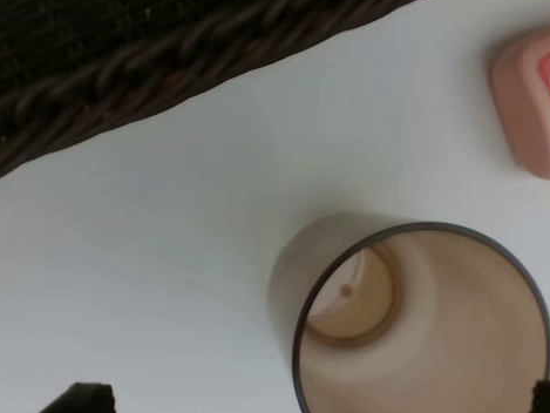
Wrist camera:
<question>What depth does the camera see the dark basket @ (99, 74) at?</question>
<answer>16.2 centimeters from the camera.</answer>
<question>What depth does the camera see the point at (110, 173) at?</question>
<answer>25.5 centimeters from the camera.</answer>
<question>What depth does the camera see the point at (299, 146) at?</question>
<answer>26.5 centimeters from the camera.</answer>
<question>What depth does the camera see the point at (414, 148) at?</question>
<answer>27.2 centimeters from the camera.</answer>
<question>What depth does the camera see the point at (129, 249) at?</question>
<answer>25.8 centimeters from the camera.</answer>
